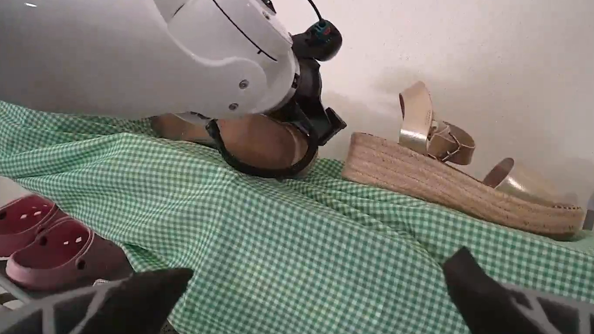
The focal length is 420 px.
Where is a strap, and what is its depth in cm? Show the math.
Location: (431, 136)
Opposite edges: (399, 99), (457, 164)
Span in the image = sqrt((457 - 399)^2 + (164 - 99)^2) = 87 px
Real span: about 8.9 cm
Distance from the camera = focal length * real span / span in the image = 420 * 8.9 / 87 = 43.0 cm
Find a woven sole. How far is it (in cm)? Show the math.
Location: (376, 160)
Opposite edges: (348, 153), (581, 223)
Span in the image = sqrt((581 - 348)^2 + (223 - 153)^2) = 243 px
Real span: about 24.8 cm
Distance from the camera = focal length * real span / span in the image = 420 * 24.8 / 243 = 42.9 cm
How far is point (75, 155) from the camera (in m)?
0.446
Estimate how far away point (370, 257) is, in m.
0.320
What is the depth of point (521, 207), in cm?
39.7
